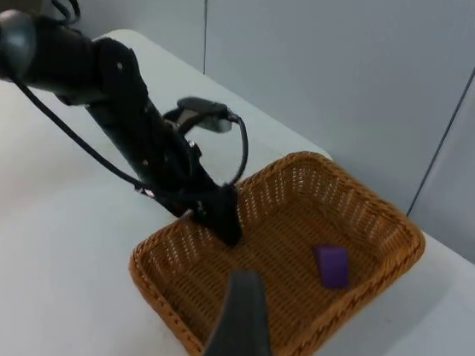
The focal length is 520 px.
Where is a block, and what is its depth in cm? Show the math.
Pixel: (331, 265)
Opposite edges: (331, 245), (334, 288)
Apparent size = sqrt((334 - 331)^2 + (288 - 245)^2) = 43 px
Physical size ≈ 5.0 cm
Distance from the camera = focal length * physical size / apparent size = 520 * 5.0 / 43 = 60.5 cm
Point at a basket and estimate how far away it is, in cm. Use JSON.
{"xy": [152, 276], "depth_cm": 58.6}
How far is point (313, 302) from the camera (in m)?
0.597
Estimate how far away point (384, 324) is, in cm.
58.4
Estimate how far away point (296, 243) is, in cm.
65.6
